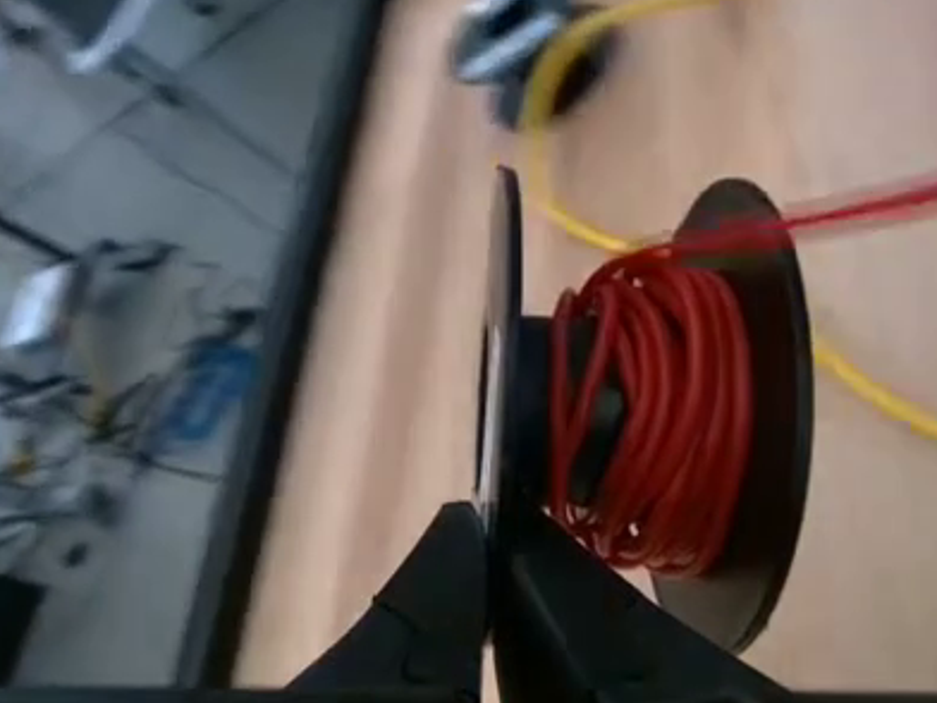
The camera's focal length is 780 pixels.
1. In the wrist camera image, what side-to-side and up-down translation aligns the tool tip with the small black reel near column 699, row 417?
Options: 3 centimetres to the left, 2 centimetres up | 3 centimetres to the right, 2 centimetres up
3 centimetres to the right, 2 centimetres up
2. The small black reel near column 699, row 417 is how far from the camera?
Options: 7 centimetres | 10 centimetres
10 centimetres
